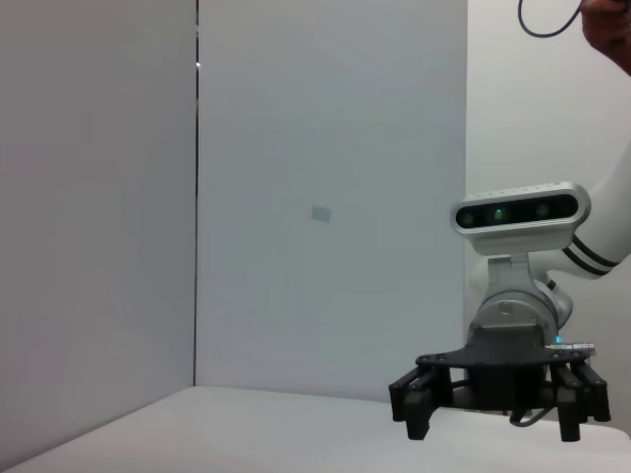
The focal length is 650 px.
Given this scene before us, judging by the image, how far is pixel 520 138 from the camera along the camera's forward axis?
150.2 cm

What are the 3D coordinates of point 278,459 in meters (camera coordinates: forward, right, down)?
(0.691, -0.040, 0.236)

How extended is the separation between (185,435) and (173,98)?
0.464 m

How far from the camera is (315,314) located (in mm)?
963

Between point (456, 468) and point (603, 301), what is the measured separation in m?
0.953

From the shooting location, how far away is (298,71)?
96.2 centimetres

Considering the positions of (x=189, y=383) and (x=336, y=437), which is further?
(x=189, y=383)

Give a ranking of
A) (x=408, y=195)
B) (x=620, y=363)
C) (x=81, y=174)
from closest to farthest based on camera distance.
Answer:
1. (x=81, y=174)
2. (x=408, y=195)
3. (x=620, y=363)

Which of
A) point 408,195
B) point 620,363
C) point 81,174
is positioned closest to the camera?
point 81,174

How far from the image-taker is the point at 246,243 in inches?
38.77

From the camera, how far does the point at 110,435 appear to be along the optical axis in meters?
0.769

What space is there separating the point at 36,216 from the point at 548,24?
1.234 m

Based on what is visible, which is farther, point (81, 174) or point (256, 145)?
point (256, 145)

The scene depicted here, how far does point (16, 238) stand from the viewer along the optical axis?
0.658 meters

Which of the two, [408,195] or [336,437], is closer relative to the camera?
[336,437]

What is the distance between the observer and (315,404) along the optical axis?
2.972 ft

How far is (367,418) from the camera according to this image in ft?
2.767

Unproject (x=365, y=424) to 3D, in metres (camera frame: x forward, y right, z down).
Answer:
(0.817, 0.062, 0.235)

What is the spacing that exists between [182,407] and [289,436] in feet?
0.636

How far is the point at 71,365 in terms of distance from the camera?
2.433ft

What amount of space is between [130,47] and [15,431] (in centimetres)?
47.7

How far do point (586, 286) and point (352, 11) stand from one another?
35.08 inches

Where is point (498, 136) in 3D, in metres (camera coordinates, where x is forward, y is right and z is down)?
(1.513, 0.421, -0.232)
